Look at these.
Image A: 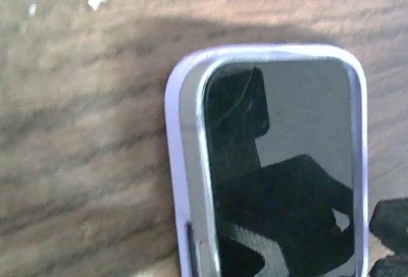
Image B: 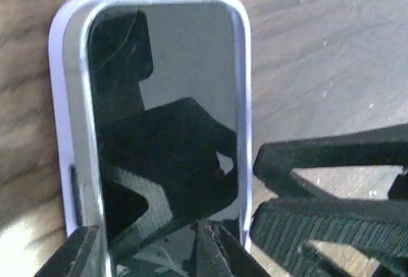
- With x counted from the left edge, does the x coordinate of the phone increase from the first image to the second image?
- no
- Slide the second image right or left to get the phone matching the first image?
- right
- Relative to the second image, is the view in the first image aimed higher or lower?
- higher
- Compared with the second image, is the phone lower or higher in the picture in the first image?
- lower
